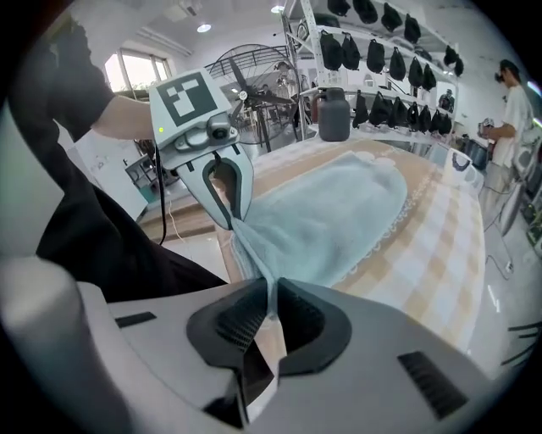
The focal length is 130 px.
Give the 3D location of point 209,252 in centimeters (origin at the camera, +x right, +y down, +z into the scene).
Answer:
(-63.7, 37.3, 116.9)

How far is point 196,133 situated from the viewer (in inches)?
4.76

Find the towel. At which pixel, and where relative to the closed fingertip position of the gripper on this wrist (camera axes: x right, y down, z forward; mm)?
(339, 213), offset (101, -55, 65)

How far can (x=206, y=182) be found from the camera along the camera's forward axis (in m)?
0.149

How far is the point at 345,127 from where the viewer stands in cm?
42.7

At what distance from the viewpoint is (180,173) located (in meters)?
0.131

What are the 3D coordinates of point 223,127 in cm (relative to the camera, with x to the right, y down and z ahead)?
(-5.7, -9.8, 12.2)

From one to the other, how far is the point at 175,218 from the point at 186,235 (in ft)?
1.378

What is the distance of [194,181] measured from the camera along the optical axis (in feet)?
0.460

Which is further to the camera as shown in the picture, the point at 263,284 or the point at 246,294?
the point at 263,284

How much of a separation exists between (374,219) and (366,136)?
1.123 meters

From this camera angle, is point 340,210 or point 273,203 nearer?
point 340,210

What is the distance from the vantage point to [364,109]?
24.51 inches

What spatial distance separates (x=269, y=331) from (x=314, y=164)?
390 millimetres

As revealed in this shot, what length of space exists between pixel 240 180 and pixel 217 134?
6.5cm

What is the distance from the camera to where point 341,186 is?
203mm

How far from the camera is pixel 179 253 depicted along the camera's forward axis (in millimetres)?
1230

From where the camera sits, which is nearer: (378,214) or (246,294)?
(246,294)
